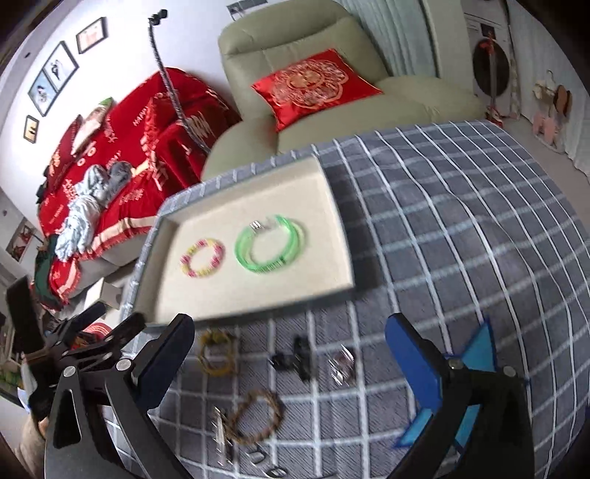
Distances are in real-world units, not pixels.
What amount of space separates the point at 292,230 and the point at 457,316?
0.196 metres

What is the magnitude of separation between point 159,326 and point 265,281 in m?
0.139

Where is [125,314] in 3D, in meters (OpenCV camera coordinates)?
(-0.278, 0.105, 0.303)

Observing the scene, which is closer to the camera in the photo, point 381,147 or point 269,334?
point 269,334

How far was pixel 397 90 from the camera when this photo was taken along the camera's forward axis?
1.934ft

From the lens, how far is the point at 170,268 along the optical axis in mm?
319

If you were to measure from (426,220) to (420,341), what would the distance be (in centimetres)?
18.3

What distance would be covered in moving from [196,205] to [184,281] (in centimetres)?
13.4

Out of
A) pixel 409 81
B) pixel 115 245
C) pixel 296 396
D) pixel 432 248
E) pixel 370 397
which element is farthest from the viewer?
pixel 115 245

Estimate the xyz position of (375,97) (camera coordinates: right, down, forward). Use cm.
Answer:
(29.7, -53.3, 60.4)

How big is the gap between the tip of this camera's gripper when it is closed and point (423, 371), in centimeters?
8.1

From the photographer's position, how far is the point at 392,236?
0.720 feet

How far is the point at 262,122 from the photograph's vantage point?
2.590ft

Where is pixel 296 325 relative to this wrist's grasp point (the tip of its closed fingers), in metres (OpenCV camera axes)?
(0.006, 0.032, 0.076)

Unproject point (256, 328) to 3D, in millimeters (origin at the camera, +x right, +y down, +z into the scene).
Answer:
(-33, 77, 217)

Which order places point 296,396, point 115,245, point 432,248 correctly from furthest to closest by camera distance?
point 115,245
point 432,248
point 296,396

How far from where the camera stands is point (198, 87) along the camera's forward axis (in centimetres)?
105.9

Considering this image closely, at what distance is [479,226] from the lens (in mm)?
179

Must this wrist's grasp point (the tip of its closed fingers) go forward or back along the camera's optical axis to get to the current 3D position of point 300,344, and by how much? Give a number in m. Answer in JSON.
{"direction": "forward", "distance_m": 0.061}

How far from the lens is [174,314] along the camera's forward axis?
0.867ft

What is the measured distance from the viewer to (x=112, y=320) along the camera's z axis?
1.190 meters

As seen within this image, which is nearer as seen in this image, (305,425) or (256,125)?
(305,425)

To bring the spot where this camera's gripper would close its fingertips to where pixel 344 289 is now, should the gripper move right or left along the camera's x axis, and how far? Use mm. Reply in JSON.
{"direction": "right", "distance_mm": 43}

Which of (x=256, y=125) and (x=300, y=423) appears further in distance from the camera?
(x=256, y=125)

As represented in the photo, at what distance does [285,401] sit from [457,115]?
772 mm

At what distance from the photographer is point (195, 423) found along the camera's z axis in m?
0.172

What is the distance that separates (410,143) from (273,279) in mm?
294
